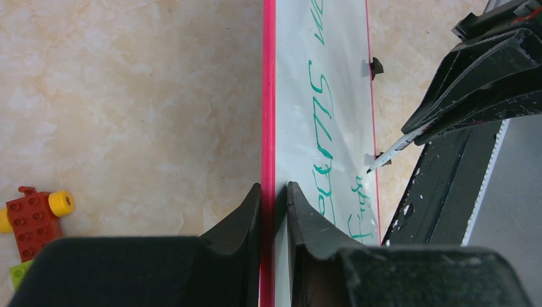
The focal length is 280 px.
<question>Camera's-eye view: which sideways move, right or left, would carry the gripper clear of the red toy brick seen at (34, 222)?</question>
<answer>right</answer>
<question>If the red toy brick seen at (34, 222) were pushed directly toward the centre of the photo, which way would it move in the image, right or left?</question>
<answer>right</answer>
